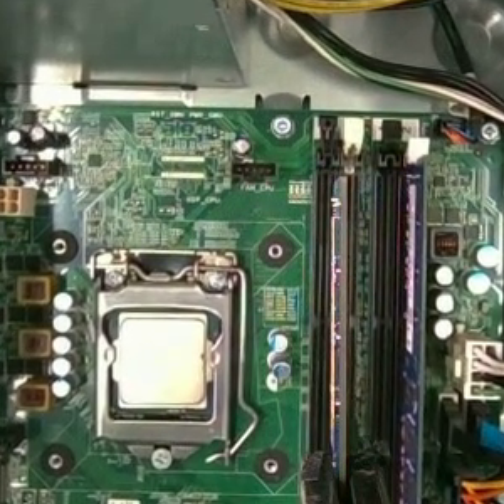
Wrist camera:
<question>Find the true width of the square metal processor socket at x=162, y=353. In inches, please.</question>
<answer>1.2 inches wide.</answer>
